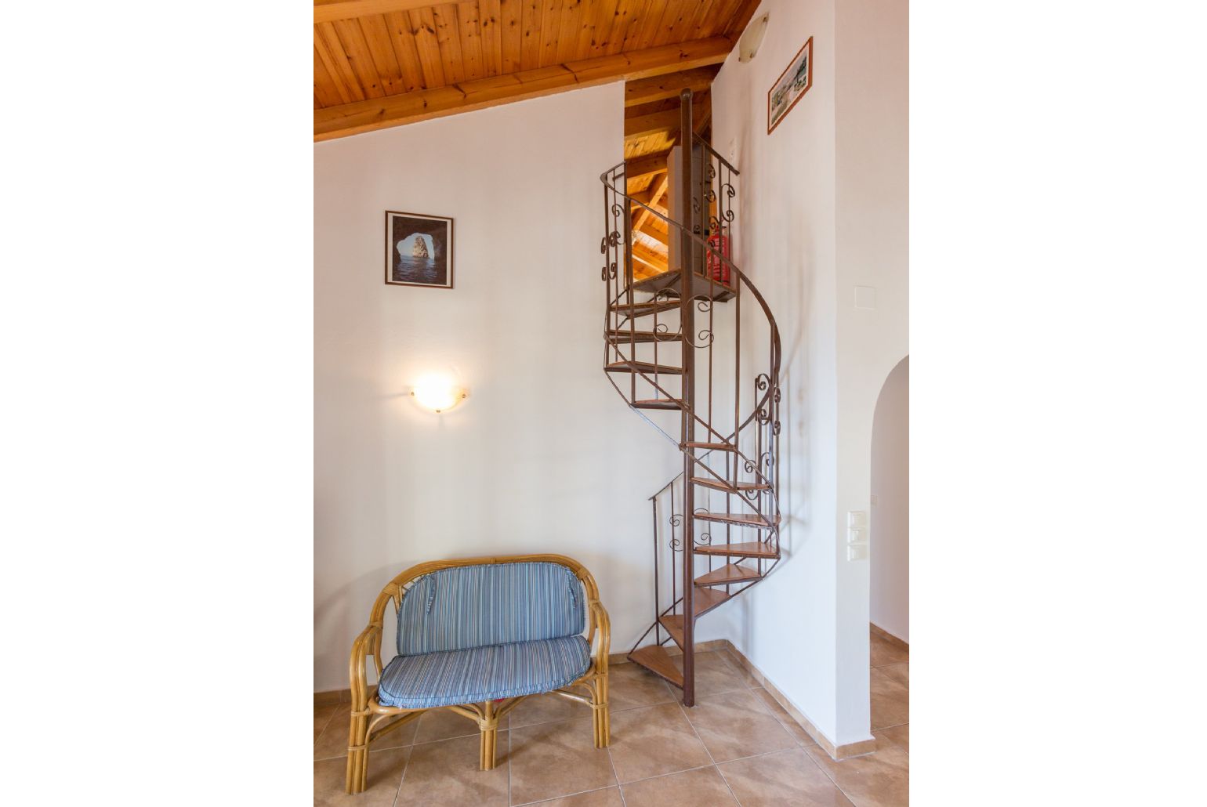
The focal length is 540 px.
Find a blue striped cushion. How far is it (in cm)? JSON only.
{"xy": [482, 672], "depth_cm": 245.7}
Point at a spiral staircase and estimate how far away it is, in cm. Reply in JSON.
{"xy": [697, 395], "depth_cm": 331.6}
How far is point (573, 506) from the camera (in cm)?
316.6
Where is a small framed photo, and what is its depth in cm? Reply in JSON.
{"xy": [791, 86], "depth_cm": 271.1}
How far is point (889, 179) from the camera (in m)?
2.468
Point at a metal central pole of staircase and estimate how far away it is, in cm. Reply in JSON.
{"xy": [690, 389], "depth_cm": 286.9}
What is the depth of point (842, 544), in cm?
241.7
